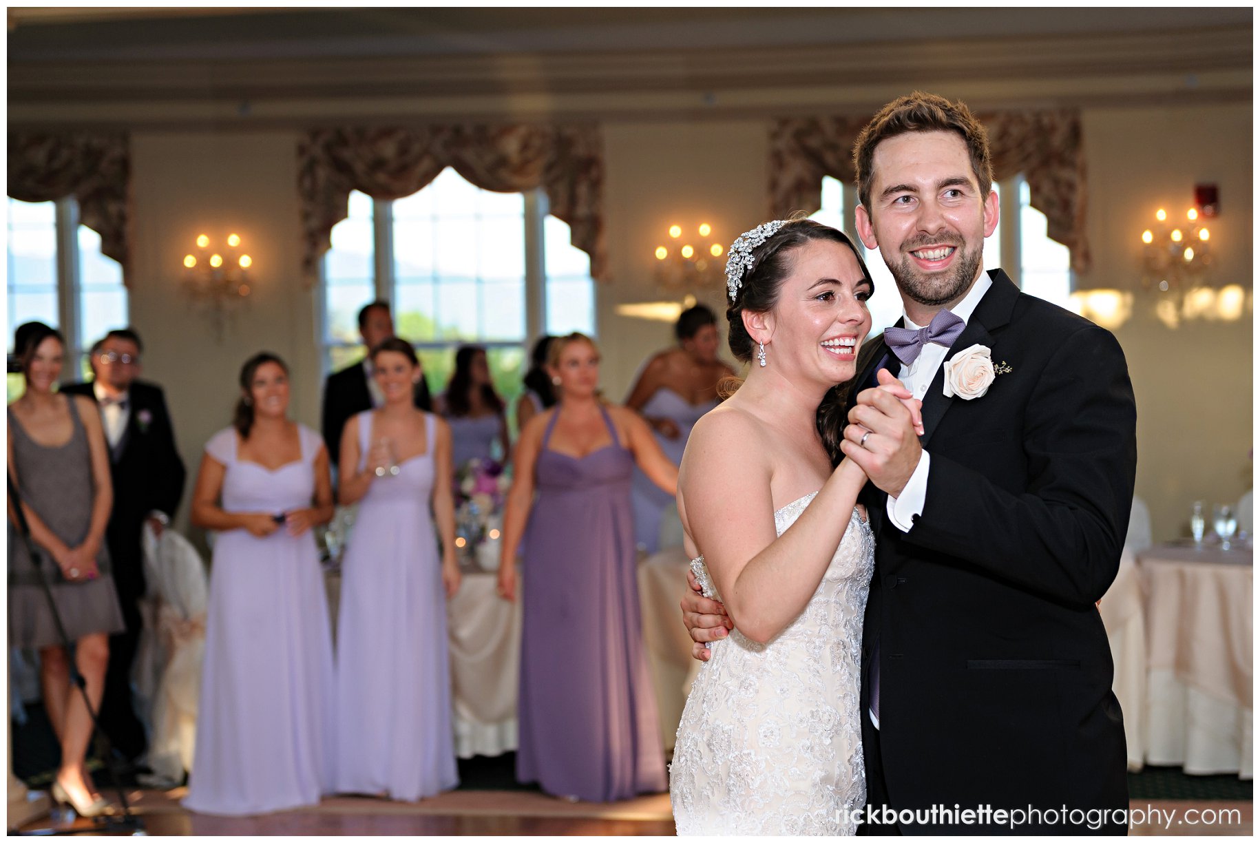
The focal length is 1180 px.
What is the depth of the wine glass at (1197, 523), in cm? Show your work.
Opposite edges: (1196, 501), (1198, 546)
Physical span ≈ 21.0 cm
Span in pixels = √((1198 - 1196)² + (546 - 501)²) = 45 px
Distance = focal length · physical span / span in pixels = 1180 · 21.0 / 45 = 550.7 cm
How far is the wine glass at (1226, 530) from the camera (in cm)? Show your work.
Opposite edges: (1225, 505), (1225, 550)
Physical span ≈ 20.7 cm
Span in pixels = 550 - 505 = 45 px
Distance = focal length · physical span / span in pixels = 1180 · 20.7 / 45 = 542.8 cm
